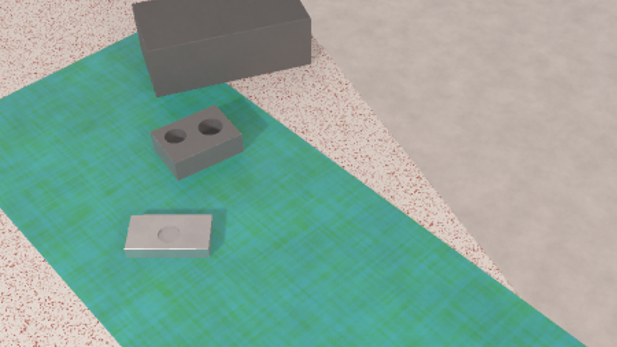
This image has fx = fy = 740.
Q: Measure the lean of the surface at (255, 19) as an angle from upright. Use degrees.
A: Approx. 90°.
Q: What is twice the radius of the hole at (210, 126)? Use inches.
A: Approx. 1 inch.
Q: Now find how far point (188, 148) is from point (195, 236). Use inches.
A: Approx. 4 inches.
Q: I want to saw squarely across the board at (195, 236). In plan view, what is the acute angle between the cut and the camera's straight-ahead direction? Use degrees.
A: Approx. 0°.
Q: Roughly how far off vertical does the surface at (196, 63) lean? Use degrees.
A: Approx. 0°.
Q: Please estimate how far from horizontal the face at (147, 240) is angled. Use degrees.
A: Approx. 0°.
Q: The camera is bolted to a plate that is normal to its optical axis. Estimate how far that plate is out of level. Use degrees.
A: Approx. 45°.
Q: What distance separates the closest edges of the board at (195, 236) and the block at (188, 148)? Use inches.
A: Approx. 2 inches.
